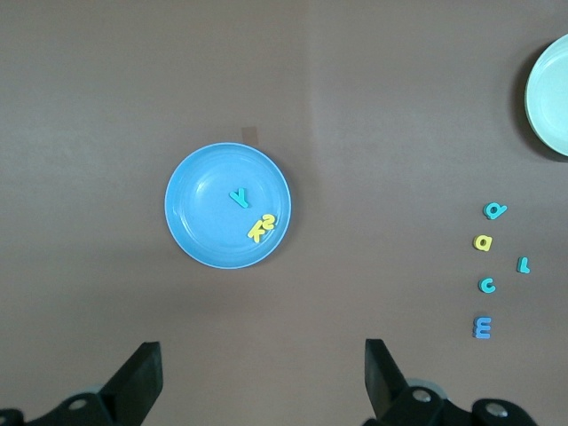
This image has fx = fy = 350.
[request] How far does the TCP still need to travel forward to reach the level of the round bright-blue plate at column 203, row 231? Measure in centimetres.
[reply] 39.8 cm
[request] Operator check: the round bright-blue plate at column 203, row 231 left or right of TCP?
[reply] left
